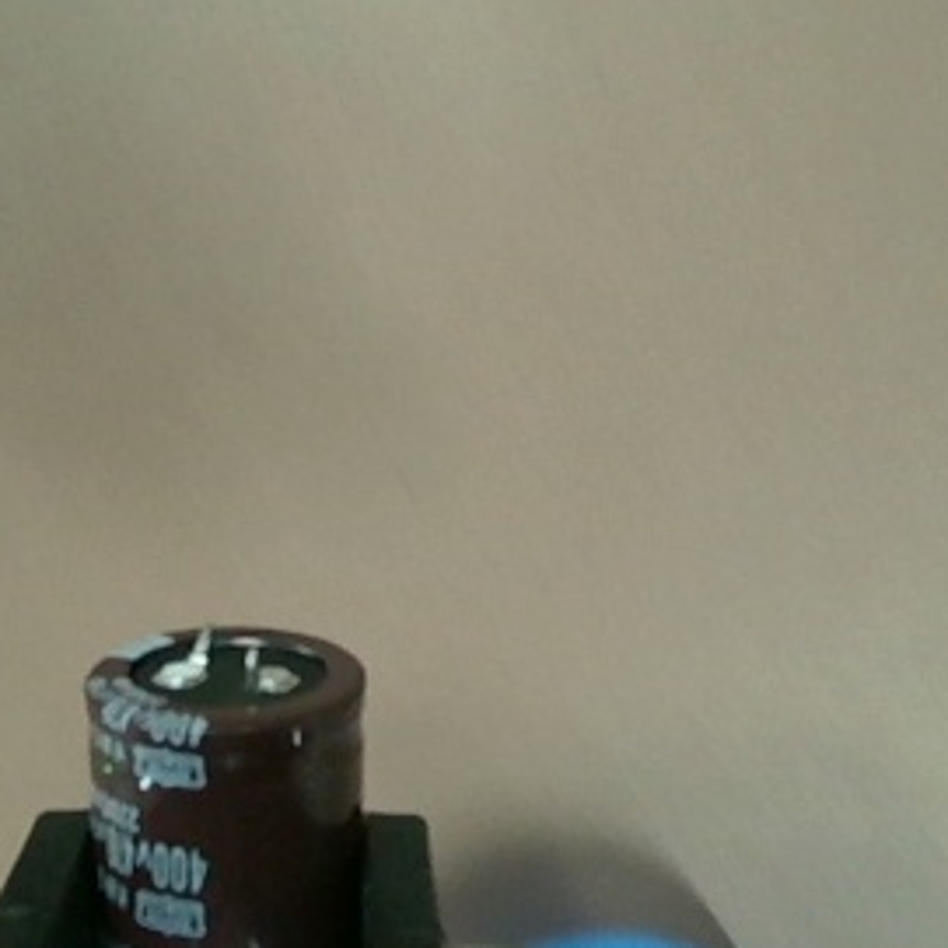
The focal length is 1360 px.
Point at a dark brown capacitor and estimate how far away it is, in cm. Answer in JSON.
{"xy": [222, 876], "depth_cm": 13.2}
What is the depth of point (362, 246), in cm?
28.2
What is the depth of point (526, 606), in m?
0.28
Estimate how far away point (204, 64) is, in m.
0.28
